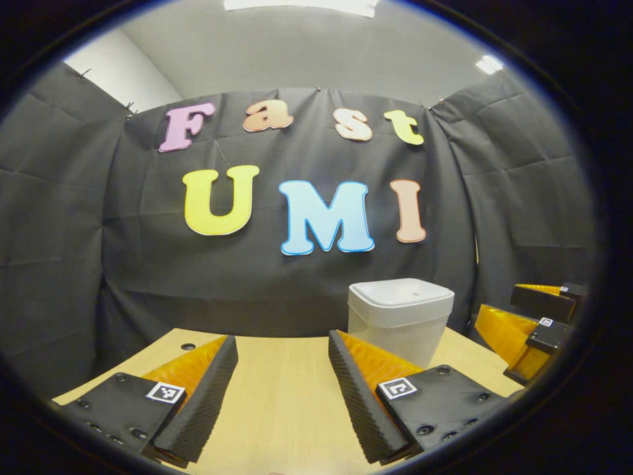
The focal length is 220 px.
I want the one farther from the camera, the spot at (246, 297) or the bin seen at (399, 321).
A. the spot at (246, 297) B. the bin seen at (399, 321)
Answer:
A.
Need depth of the spot at (335, 246) from the camera.
A. 163.2 cm B. 55.8 cm C. 79.8 cm D. 114.2 cm
Answer:
C.
Let me know the depth of the spot at (399, 256).
A. 129.2 cm B. 55.8 cm C. 84.9 cm
Answer:
C.
Depth to the spot at (446, 257), please.
A. 90.2 cm B. 173.6 cm C. 333.8 cm
Answer:
A.
In terms of depth, which comes first from the camera: the spot at (286, 302) or the spot at (402, 146)?
A. the spot at (286, 302) B. the spot at (402, 146)
Answer:
A.
Check whether the distance from the camera to the spot at (110, 155) is below 38 cm.
A. Yes B. No
Answer:
B.
Estimate, in the real 3D scene, the distance from the bin seen at (399, 321) to the spot at (399, 256).
A. 117.0 cm B. 24.3 cm C. 53.4 cm
Answer:
C.
